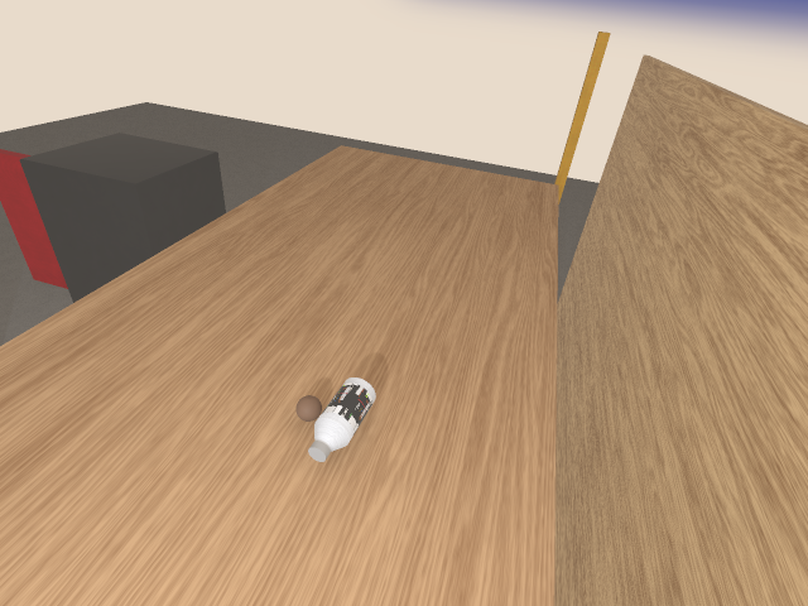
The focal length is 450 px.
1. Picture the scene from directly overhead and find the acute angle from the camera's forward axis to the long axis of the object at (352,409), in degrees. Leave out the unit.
17
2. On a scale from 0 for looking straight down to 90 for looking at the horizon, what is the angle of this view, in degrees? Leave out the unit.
56
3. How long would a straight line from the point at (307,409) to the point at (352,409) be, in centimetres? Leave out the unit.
7.8
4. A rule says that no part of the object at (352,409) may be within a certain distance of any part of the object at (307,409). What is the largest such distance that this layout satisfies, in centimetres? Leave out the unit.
1.1
